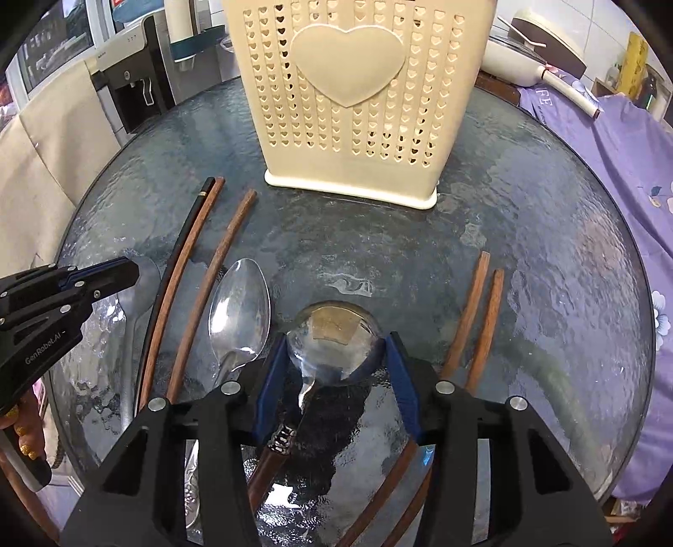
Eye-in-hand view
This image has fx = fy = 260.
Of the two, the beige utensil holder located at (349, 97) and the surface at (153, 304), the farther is the surface at (153, 304).
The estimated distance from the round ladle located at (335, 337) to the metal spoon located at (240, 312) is 4.6 cm.
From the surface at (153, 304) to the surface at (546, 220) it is 32.8 cm.
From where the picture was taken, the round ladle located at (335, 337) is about 11.4 cm away.
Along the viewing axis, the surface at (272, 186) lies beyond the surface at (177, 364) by 7.6 cm.
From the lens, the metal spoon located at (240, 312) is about 11.7 cm away.
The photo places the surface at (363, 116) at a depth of 12.8 cm.
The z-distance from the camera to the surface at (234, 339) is 11.8 cm.
